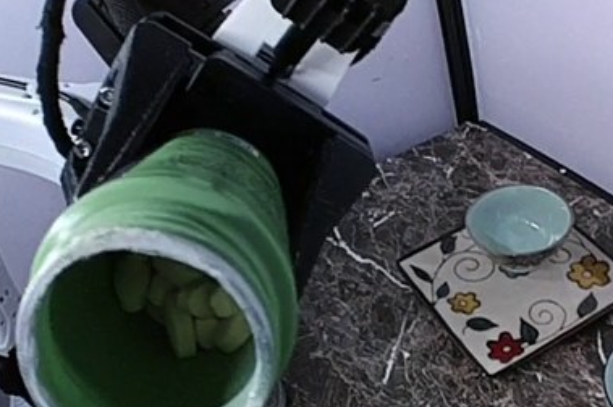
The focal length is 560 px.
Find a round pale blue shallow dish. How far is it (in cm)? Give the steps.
Location: (521, 220)
Opposite edges: (466, 221), (573, 221)
Size in pixels = 573 − 466 = 107 px
Actual size ≈ 11.9 cm
Distance from the camera = focal length × actual size / size in pixels = 560 × 11.9 / 107 = 62.3 cm
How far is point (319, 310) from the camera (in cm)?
65.7
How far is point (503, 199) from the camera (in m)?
0.621
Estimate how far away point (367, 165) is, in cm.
18.8
